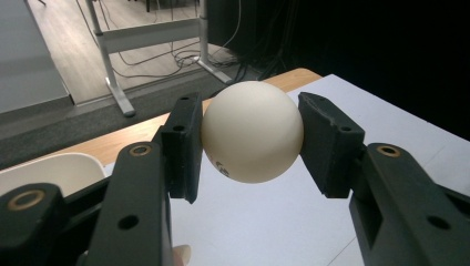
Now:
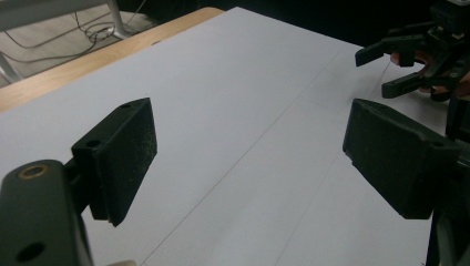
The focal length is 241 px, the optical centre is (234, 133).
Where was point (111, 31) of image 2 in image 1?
[196, 59]
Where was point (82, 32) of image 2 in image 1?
[172, 56]
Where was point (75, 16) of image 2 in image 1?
[171, 43]
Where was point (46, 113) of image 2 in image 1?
hidden
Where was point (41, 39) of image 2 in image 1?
[140, 58]
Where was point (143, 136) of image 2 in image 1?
on the gripper
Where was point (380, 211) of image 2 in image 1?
out of view
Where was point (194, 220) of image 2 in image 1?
out of view
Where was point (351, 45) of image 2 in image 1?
[459, 139]
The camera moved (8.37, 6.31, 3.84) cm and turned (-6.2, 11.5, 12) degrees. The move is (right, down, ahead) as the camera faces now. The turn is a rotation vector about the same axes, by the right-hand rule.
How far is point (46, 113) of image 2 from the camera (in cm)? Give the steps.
Match in image 1: hidden, so can't triangulate
Depth by eye: about 32.9 cm
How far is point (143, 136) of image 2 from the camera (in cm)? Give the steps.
Match in image 1: it moves with the camera, so can't triangulate
Depth by eye: about 9.1 cm
